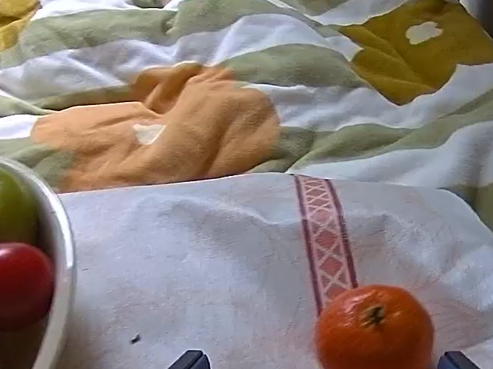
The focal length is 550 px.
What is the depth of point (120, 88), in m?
0.645
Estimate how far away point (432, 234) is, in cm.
22.2
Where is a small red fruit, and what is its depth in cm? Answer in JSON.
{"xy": [5, 292], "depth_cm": 16.3}
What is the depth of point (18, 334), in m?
0.167
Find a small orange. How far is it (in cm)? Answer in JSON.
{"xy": [375, 336], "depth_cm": 17.1}
